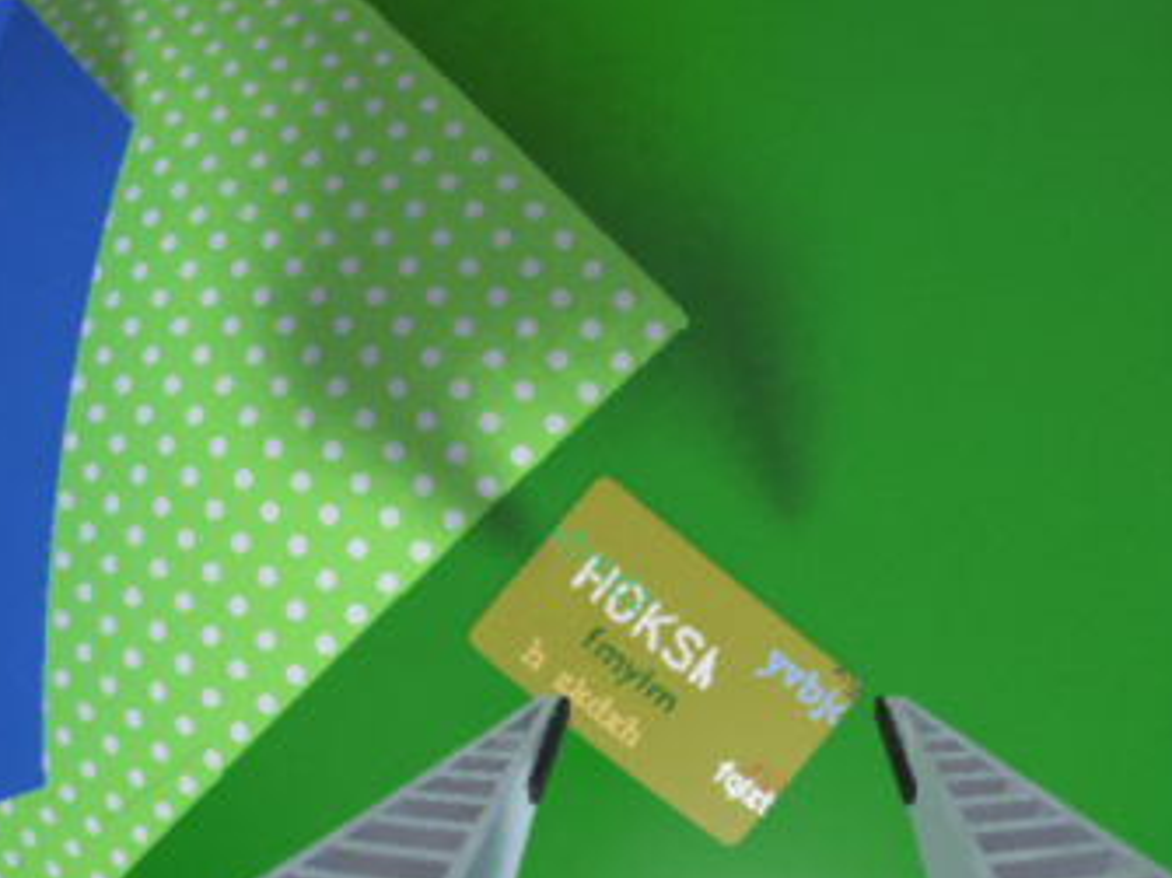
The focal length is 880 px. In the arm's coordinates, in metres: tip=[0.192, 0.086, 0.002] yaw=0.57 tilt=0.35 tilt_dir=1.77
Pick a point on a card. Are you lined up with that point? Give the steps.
Card: at (666, 662)
Spot straight below the gripper: (698, 683)
Offset right in the picture: about -0.008 m
Offset up in the picture: about 0.005 m
Picture right, in the arm's axes = (cos(yaw), sin(yaw)) = (cos(0.57), sin(0.57)) = (0.842, 0.540)
Picture up, in the arm's axes = (-sin(yaw), cos(yaw)) = (-0.540, 0.842)
Move = offset right * picture right + offset up * picture up = -0.008 * (0.842, 0.540) + 0.005 * (-0.540, 0.842) = (-0.009, 0.000) m
Target = tip + move = (0.192, 0.086) + (-0.009, 0.000) = (0.183, 0.086) m
Distance to move = sqrt((-0.009)^2 + 0.000^2) = 0.009 m
Lined up (within 0.02 m)? 0.009 < 0.02, so yes
